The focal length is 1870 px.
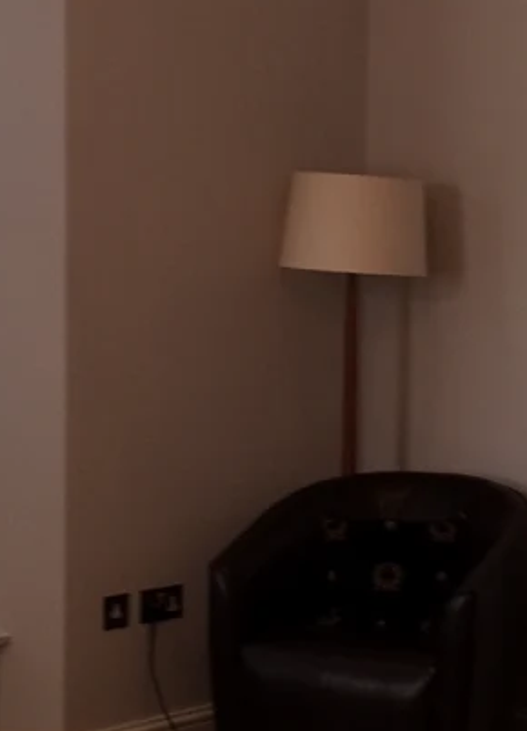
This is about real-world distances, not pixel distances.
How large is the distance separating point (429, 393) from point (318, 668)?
1051 millimetres

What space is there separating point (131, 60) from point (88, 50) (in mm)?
145

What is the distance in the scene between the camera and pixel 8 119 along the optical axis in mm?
4546

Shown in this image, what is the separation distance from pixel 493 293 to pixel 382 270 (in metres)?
0.35

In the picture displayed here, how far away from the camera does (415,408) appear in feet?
17.0

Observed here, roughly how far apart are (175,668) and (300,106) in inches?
59.9

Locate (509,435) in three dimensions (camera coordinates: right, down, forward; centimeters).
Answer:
(65, 19, 493)

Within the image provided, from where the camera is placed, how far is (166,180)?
15.6 ft

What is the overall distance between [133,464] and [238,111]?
0.96 meters

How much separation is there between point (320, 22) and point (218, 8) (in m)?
0.38

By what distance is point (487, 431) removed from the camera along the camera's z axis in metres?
4.98

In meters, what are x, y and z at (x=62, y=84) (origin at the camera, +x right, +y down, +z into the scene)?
(-0.48, -0.67, 4.51)

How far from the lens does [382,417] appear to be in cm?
524

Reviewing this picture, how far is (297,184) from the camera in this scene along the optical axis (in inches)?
194

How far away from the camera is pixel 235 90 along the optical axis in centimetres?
490

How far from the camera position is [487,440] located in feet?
16.4

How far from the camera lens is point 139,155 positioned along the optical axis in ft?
15.4

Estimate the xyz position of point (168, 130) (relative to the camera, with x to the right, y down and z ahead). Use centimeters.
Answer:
(-24, -60, 476)
